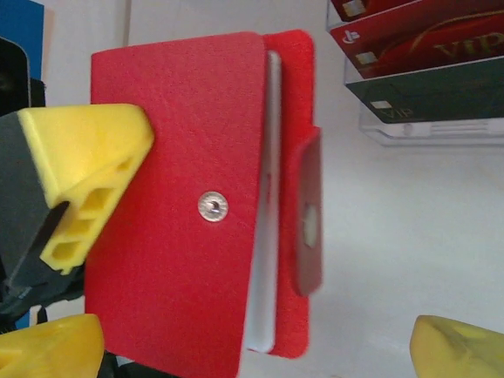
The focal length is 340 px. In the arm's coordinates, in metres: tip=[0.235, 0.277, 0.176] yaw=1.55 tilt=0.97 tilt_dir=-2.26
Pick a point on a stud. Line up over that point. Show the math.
Stud: at (212, 206)
Where the gripper would land: (308, 318)
Error right in the image ≈ -0.014 m
Error up in the image ≈ 0.036 m
Image right, in the arm's axes = (cos(yaw), sin(yaw)) = (cos(1.55), sin(1.55)) = (0.021, 1.000)
Image up, in the arm's axes = (-sin(yaw), cos(yaw)) = (-1.000, 0.021)
Move = error right × image right + error up × image up = -0.014 × (0.021, 1.000) + 0.036 × (-1.000, 0.021) = (-0.036, -0.013) m
Goal = tip + move = (0.235, 0.277) + (-0.036, -0.013) = (0.199, 0.264) m
Distance to move = √((-0.036)² + (-0.013)²) = 0.038 m
Lined up before the move (within 0.02 m)? 0.038 ≥ 0.02, so no
